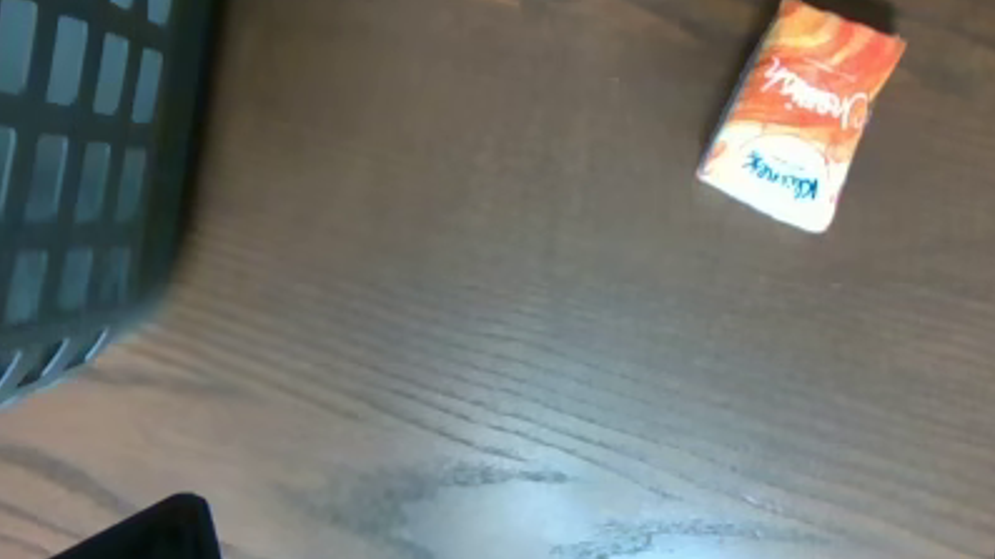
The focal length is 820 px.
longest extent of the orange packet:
72 millimeters.
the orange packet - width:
45 millimeters.
